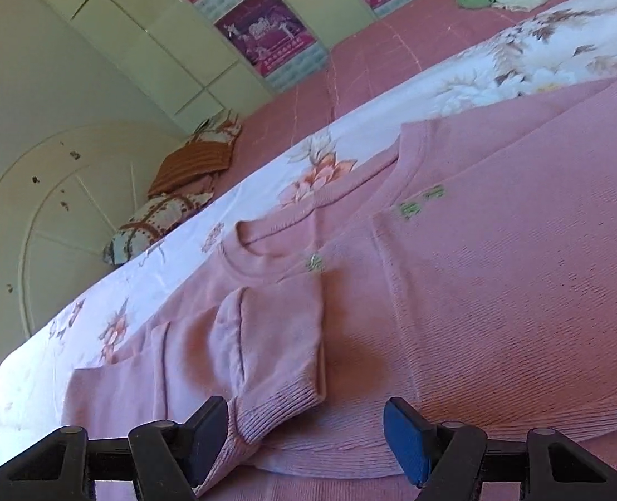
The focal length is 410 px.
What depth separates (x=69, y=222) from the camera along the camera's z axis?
1.362 meters

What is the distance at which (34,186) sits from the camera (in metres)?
1.291

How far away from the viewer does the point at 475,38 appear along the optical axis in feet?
3.058

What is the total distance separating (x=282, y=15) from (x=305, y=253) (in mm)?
2193

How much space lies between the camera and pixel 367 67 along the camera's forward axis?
125.1 centimetres

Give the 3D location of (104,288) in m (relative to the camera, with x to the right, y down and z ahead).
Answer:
(-0.293, 0.048, 0.548)

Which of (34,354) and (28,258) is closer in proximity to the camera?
(34,354)

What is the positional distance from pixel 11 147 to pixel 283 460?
170.8 centimetres

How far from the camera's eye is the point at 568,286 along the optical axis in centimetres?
14.6

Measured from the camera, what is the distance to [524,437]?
0.120 metres

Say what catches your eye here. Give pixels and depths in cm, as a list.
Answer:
- pink knit sweater [529,266]: 16.5 cm
- cream headboard [44,232]: 124.7 cm
- floral bedspread [502,71]: 28.3 cm
- ribbed cuff [272,411]: 16.8 cm

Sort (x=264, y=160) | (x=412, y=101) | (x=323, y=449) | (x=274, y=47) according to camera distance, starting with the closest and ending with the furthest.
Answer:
(x=323, y=449) → (x=412, y=101) → (x=264, y=160) → (x=274, y=47)

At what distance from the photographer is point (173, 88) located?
227.3cm

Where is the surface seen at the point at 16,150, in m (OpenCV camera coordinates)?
(-1.150, -0.443, 1.329)

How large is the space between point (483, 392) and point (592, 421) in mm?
46

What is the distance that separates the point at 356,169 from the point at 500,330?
0.616 ft

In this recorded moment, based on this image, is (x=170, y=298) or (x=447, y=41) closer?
(x=170, y=298)

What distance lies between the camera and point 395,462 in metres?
0.145
